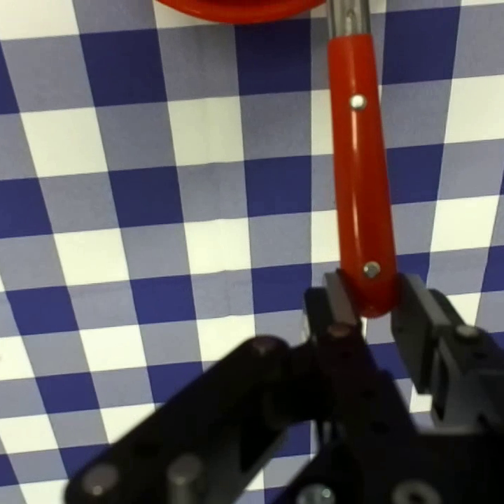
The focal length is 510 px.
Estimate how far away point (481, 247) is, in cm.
37.2
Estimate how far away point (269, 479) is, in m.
0.476
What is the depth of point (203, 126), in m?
0.315
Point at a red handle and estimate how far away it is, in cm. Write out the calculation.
Pixel: (360, 165)
Opposite edges: (352, 35), (371, 316)
Size in the image = √((371 − 352)² + (316 − 35)²) = 282 px
True size ≈ 8.9 cm
Distance = focal length × true size / size in the image = 510 × 8.9 / 282 = 16.1 cm
